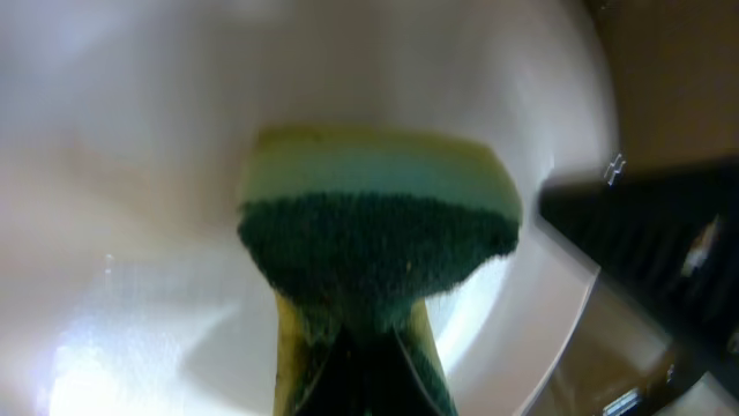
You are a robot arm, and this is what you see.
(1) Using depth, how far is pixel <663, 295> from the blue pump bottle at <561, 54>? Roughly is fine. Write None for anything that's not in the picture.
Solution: None
